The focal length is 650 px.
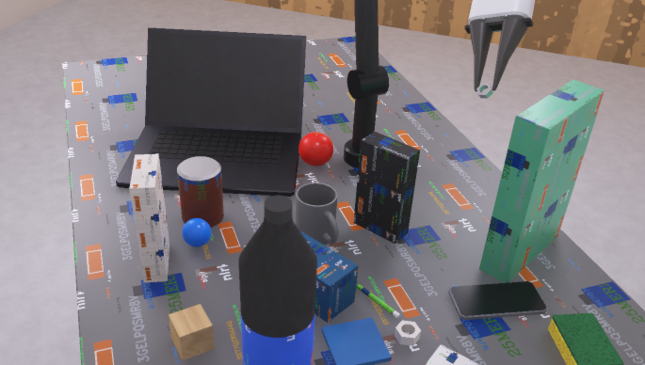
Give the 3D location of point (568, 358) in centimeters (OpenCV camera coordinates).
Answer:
(34.6, 24.9, 90.8)

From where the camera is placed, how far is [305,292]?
711mm

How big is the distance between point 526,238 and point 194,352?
53.8cm

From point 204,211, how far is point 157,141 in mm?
312

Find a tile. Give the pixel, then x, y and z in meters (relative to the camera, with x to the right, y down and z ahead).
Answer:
(355, 344), at (0.047, 0.232, 0.921)

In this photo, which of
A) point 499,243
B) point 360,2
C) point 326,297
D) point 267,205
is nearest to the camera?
point 267,205

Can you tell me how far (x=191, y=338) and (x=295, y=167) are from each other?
495 millimetres

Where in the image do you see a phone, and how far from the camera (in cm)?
[497,300], 100.7 cm

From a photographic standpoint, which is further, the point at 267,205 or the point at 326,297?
the point at 326,297

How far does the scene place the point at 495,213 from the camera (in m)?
1.01

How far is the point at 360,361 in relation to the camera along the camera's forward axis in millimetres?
895

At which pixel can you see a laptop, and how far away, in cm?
[224, 107], 140.9 cm

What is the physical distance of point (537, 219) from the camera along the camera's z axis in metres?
1.02

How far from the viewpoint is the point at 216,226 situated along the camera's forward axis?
3.765 ft

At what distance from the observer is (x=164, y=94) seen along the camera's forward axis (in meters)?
1.41

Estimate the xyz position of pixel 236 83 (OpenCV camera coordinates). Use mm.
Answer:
(-185, -214, 1407)

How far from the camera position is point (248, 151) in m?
1.34

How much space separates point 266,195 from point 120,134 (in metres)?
0.39

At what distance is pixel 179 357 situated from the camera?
0.90 metres

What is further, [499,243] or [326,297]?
[499,243]
